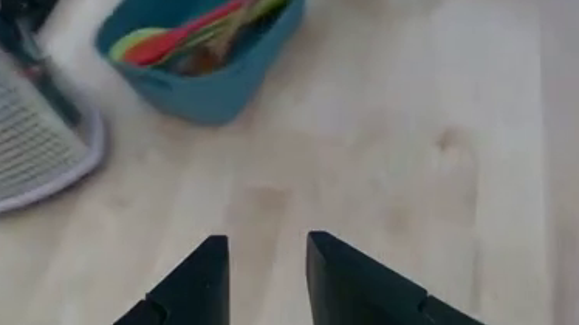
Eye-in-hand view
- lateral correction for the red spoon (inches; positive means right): -2.8
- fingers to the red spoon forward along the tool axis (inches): 14.7
